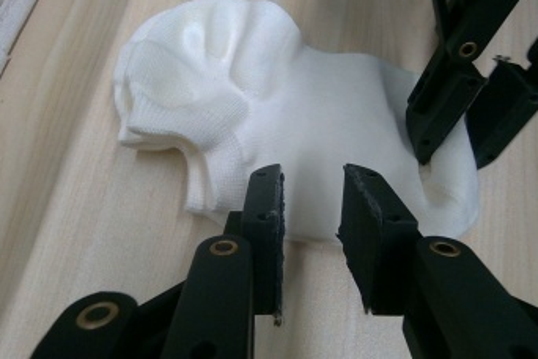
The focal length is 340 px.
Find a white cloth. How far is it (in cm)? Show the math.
Position in the image: (230, 95)
Endpoints: (115, 83), (473, 162)
Apparent size = sqrt((473 - 115)^2 + (162 - 83)^2) = 367 px
Physical size ≈ 14.7 cm
Depth = focal length * physical size / apparent size = 340 * 14.7 / 367 = 13.6 cm
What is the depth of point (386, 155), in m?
0.132
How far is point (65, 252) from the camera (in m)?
0.129
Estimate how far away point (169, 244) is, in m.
0.133
